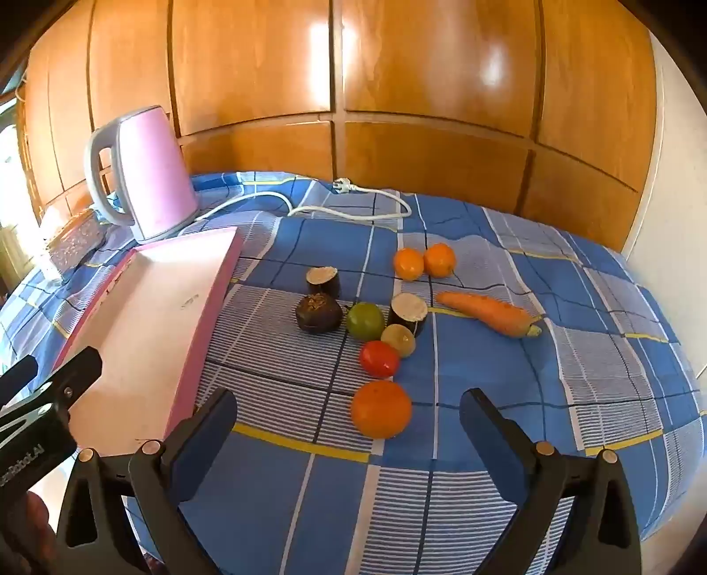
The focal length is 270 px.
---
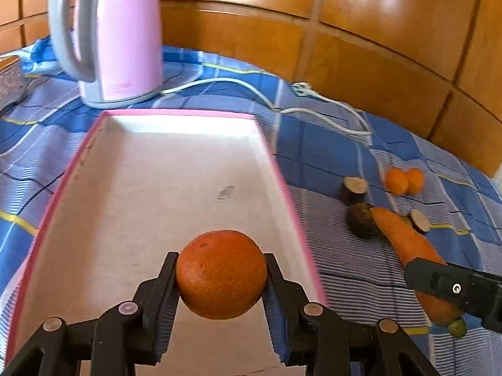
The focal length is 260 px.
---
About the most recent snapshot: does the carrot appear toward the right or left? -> Right
